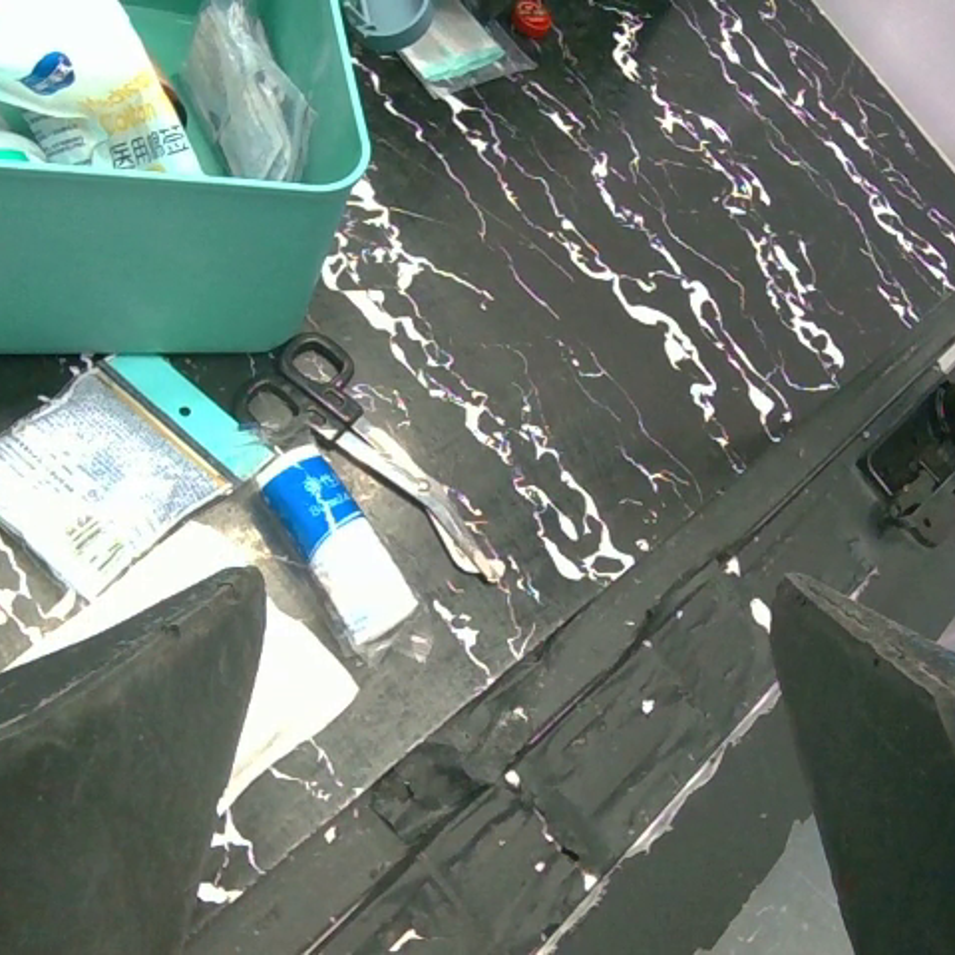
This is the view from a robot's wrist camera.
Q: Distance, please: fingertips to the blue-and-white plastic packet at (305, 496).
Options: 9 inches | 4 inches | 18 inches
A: 9 inches
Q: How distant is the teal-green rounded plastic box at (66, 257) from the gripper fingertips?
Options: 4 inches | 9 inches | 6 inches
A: 9 inches
